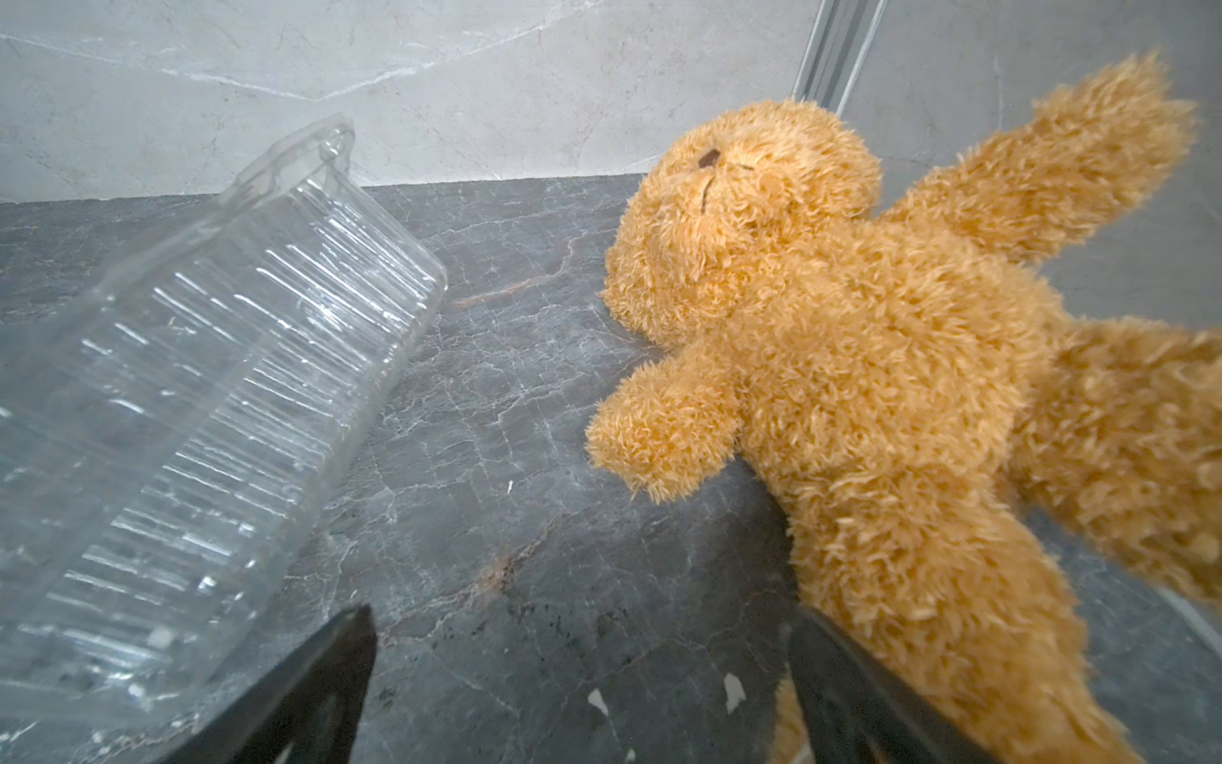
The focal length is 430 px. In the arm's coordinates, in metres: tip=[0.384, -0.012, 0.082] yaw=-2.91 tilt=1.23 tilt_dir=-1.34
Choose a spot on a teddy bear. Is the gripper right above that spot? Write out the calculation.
Teddy bear: pixel (880, 356)
Going straight down, the gripper lands at: (584, 696)
Gap right in the image ≈ 0.095 m
Gap up in the image ≈ 0.076 m
Image right, in the arm's axes = (cos(yaw), sin(yaw)) = (cos(-2.91), sin(-2.91)) = (-0.973, -0.230)
Image up, in the arm's axes = (-sin(yaw), cos(yaw)) = (0.230, -0.973)
Move = gap right × image right + gap up × image up = 0.095 × (-0.973, -0.230) + 0.076 × (0.230, -0.973) = (-0.075, -0.096) m
New position = tip + move = (0.384, -0.012) + (-0.075, -0.096) = (0.309, -0.108) m
Distance to move = √((-0.075)² + (-0.096)²) = 0.122 m
Lined up (within 0.02 m)? 0.122 ≥ 0.02, so no
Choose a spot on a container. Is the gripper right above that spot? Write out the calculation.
Container: pixel (193, 396)
Going straight down, the gripper lands at: (584, 696)
Gap right in the image ≈ -0.208 m
Gap up in the image ≈ 0.118 m
Image right, in the arm's axes = (cos(yaw), sin(yaw)) = (cos(-2.91), sin(-2.91)) = (-0.973, -0.230)
Image up, in the arm's axes = (-sin(yaw), cos(yaw)) = (0.230, -0.973)
Move = gap right × image right + gap up × image up = -0.208 × (-0.973, -0.230) + 0.118 × (0.230, -0.973) = (0.230, -0.067) m
New position = tip + move = (0.384, -0.012) + (0.230, -0.067) = (0.614, -0.079) m
Distance to move = √(0.230² + (-0.067)²) = 0.240 m
Lined up (within 0.02 m)? 0.240 ≥ 0.02, so no
